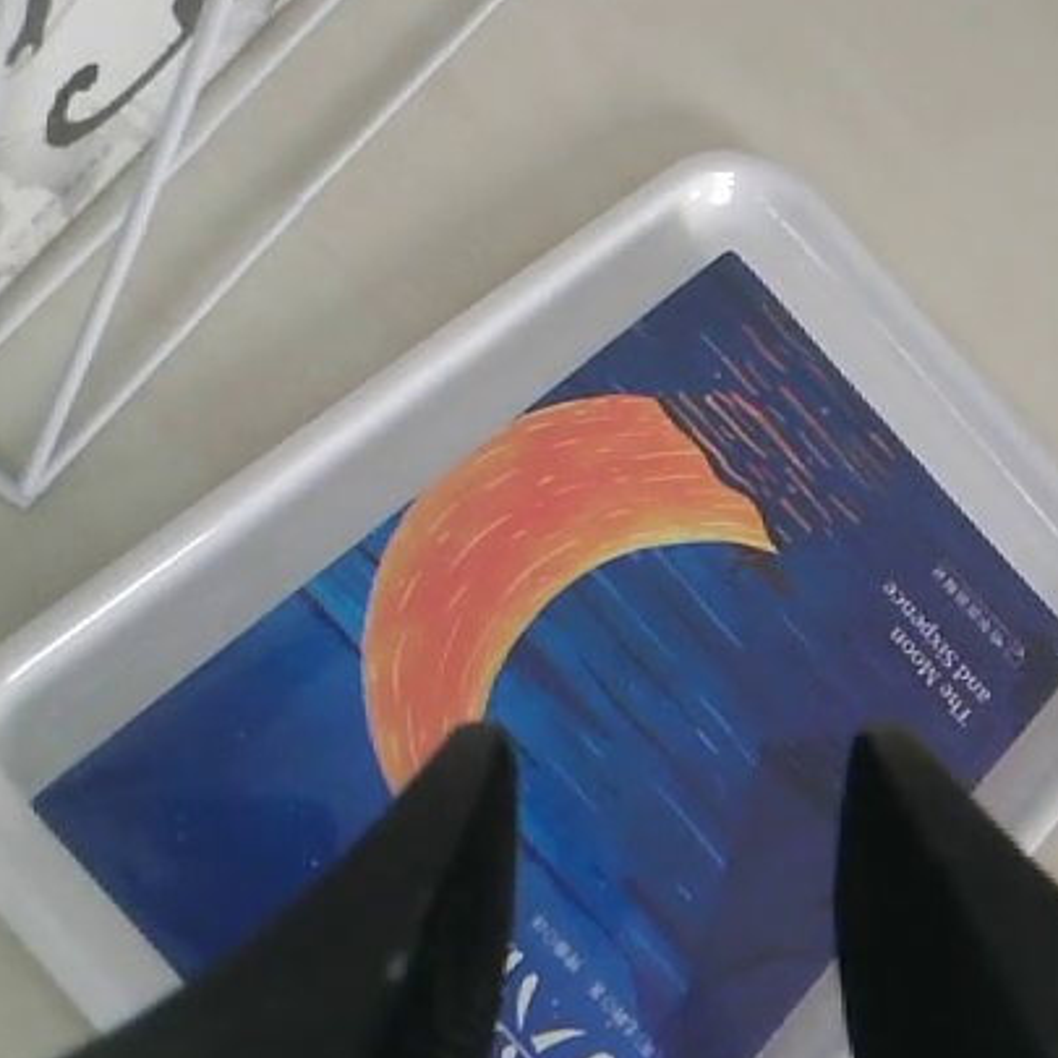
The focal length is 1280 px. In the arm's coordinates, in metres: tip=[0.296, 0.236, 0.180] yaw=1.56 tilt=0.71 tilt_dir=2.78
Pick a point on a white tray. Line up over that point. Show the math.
White tray: pixel (100, 657)
Going straight down, the gripper lands at: (433, 850)
Offset right in the picture ≈ -0.072 m
Offset up in the picture ≈ 0.038 m
Picture right, in the arm's axes = (cos(yaw), sin(yaw)) = (cos(1.56), sin(1.56)) = (0.011, 1.000)
Picture up, in the arm's axes = (-sin(yaw), cos(yaw)) = (-1.000, 0.011)
Move = offset right · picture right + offset up · picture up = -0.072 · (0.011, 1.000) + 0.038 · (-1.000, 0.011) = (-0.039, -0.072) m
New position = tip + move = (0.296, 0.236) + (-0.039, -0.072) = (0.257, 0.164) m
Distance to move = √((-0.039)² + (-0.072)²) = 0.082 m
Lined up already (within 0.02 m)? 0.082 ≥ 0.02, so no
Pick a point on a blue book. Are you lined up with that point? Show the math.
Blue book: pixel (696, 573)
Going straight down, the gripper lands at: (433, 850)
Offset right in the picture ≈ 0.058 m
Offset up in the picture ≈ 0.067 m
Picture right, in the arm's axes = (cos(yaw), sin(yaw)) = (cos(1.56), sin(1.56)) = (0.011, 1.000)
Picture up, in the arm's axes = (-sin(yaw), cos(yaw)) = (-1.000, 0.011)
Move = offset right · picture right + offset up · picture up = 0.058 · (0.011, 1.000) + 0.067 · (-1.000, 0.011) = (-0.066, 0.059) m
New position = tip + move = (0.296, 0.236) + (-0.066, 0.059) = (0.230, 0.295) m
Distance to move = √((-0.066)² + 0.059²) = 0.089 m
Lined up (within 0.02 m)? 0.089 ≥ 0.02, so no
